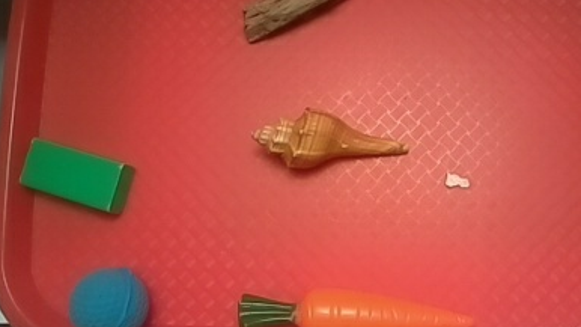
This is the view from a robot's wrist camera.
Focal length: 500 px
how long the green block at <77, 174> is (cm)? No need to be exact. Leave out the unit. 6
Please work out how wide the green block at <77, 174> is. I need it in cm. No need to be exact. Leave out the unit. 3
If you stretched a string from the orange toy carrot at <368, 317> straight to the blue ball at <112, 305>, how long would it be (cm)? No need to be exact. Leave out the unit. 13
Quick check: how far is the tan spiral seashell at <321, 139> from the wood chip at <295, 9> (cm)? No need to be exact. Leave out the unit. 8
